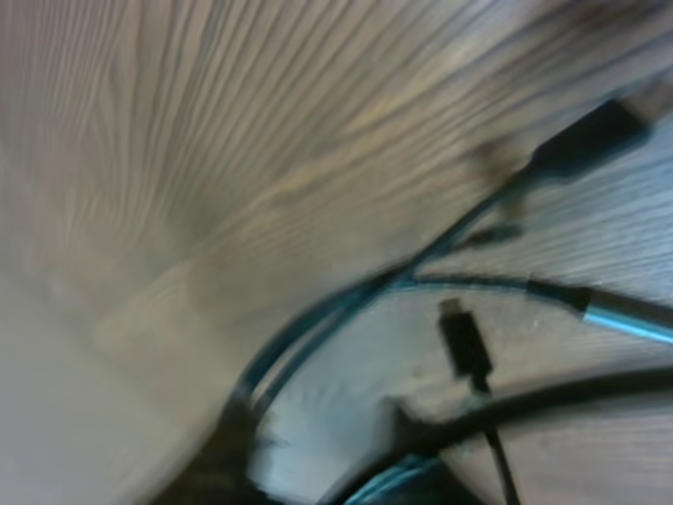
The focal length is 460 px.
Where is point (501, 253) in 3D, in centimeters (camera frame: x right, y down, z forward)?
(7.6, 0.0, 21.3)

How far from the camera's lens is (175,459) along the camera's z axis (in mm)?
871

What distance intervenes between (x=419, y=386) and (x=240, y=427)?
261mm

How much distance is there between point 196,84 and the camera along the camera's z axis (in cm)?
24.8

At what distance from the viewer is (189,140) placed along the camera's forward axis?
283 mm

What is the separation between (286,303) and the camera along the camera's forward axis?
0.347 metres

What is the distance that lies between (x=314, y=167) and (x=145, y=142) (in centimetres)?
14.3

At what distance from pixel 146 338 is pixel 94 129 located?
13.93 inches

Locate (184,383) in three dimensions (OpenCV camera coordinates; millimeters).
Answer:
(-220, 189, 652)

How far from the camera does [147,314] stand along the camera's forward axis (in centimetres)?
54.3

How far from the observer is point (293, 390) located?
44.9cm

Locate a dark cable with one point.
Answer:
(613,386)

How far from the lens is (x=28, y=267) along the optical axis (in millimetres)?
706

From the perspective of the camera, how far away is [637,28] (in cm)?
13.5

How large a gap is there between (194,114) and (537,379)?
9.75 inches

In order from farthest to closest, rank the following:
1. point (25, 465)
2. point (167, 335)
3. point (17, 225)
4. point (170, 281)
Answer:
point (25, 465)
point (17, 225)
point (167, 335)
point (170, 281)

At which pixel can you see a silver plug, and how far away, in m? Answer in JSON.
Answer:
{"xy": [649, 326], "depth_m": 0.196}

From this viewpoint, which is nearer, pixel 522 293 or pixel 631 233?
pixel 631 233
